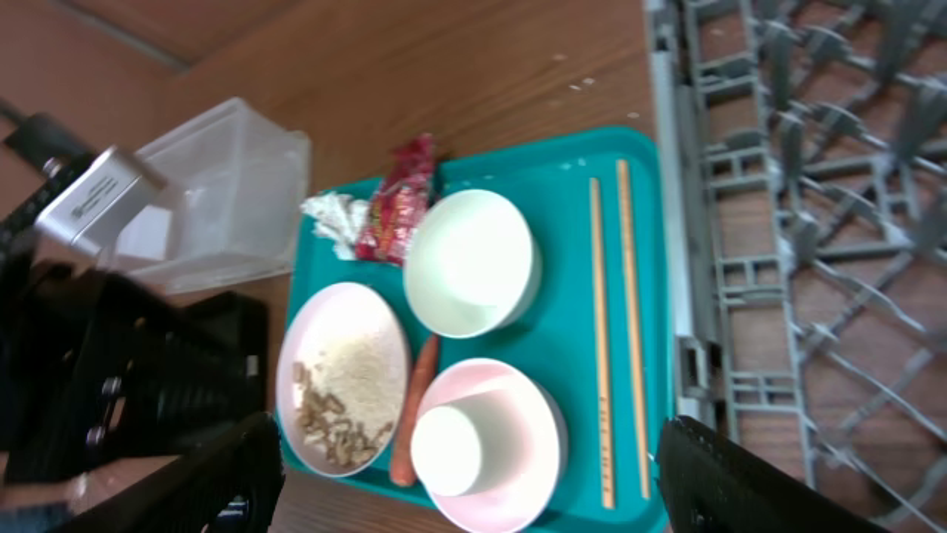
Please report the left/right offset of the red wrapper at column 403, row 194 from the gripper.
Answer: 2.6 inches to the left.
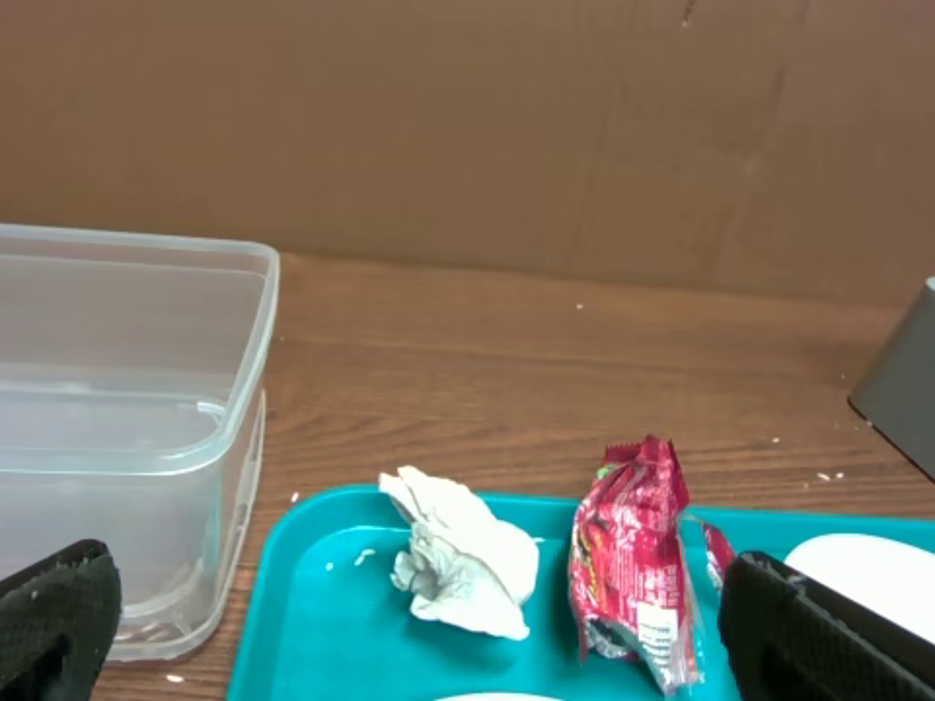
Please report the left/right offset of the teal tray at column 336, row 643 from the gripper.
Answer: 1.4 inches to the left.
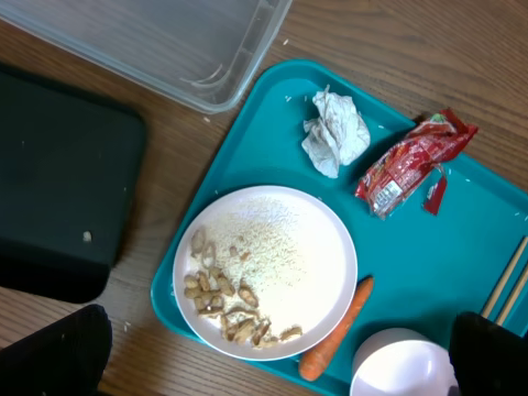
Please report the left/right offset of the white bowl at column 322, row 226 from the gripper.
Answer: 1.7 inches to the right.
